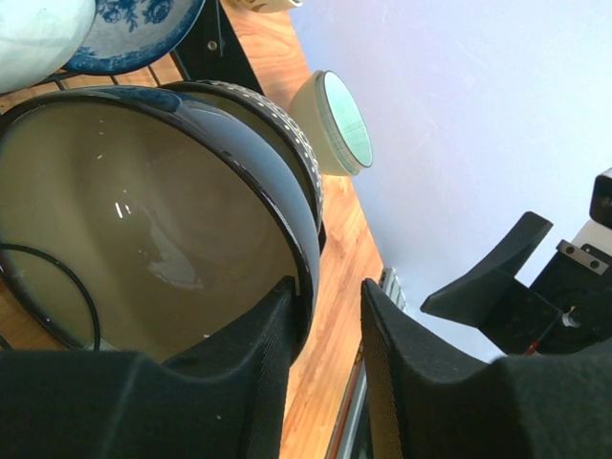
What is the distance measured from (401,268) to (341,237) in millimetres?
238

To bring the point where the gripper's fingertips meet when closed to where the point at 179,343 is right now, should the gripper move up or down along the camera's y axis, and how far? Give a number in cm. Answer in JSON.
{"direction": "down", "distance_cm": 2.9}

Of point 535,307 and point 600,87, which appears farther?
point 600,87

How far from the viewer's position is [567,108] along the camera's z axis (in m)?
0.580

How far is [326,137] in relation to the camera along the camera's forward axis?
409 mm

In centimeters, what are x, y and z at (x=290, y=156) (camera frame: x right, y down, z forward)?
(-0.7, -3.2, 18.0)

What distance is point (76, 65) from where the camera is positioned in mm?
185

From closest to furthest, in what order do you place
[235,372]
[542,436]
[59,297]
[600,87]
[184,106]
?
[542,436], [235,372], [184,106], [59,297], [600,87]

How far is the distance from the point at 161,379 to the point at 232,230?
0.129m

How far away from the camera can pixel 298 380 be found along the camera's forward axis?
36.0 centimetres

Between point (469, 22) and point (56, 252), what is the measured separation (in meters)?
0.610

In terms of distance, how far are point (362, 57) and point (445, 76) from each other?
0.420 feet

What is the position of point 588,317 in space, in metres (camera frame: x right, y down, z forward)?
(0.191, 0.060, 0.265)

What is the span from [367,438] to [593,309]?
0.278 metres

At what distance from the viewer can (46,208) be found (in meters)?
0.158

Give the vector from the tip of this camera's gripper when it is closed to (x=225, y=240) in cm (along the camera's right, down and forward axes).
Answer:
(-4.0, -1.6, 2.1)

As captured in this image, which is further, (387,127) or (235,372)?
(387,127)

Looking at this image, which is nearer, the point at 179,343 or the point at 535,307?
the point at 179,343

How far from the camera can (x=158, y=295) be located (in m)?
0.182

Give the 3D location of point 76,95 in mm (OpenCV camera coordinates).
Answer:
(-64, -38, 119)

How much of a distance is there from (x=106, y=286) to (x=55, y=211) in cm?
3.7

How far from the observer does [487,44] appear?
581 millimetres

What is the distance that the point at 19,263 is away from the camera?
16.5 cm

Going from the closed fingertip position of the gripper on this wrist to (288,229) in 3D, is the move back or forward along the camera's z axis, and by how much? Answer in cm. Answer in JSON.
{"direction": "back", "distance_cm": 3.3}

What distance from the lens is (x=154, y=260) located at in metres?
0.180

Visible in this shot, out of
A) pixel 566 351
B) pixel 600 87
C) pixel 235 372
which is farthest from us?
pixel 600 87

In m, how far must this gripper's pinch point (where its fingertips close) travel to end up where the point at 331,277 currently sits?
0.339
